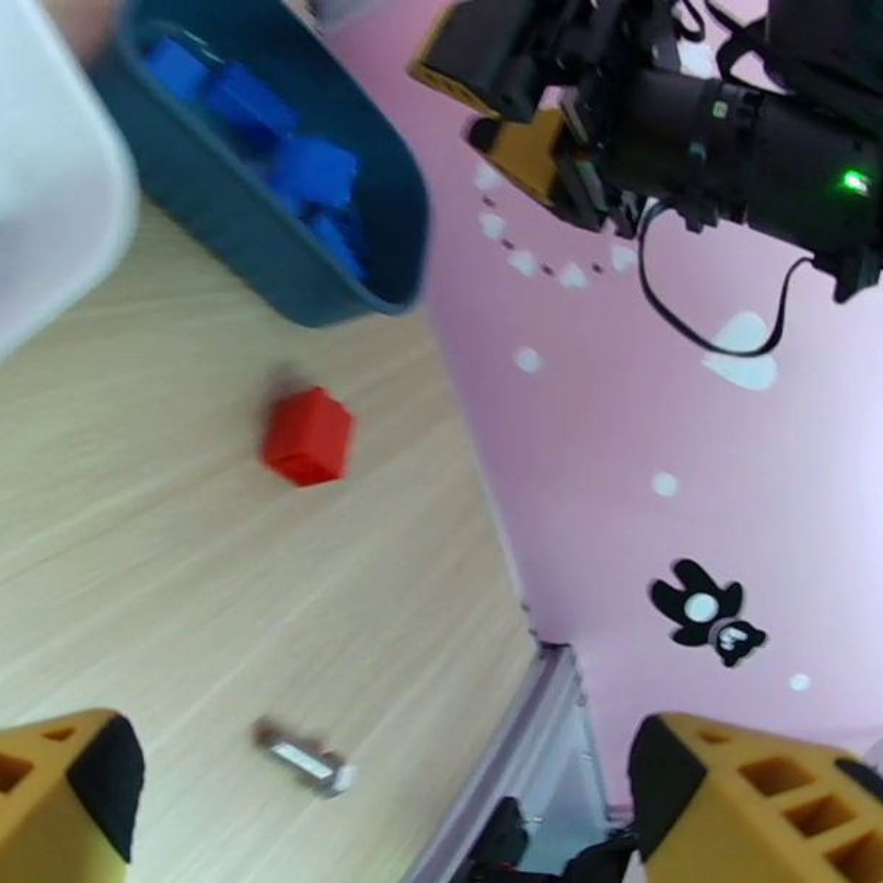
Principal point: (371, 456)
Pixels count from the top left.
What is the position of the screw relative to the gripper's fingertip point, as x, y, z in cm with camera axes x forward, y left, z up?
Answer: (18.0, 4.0, -9.8)
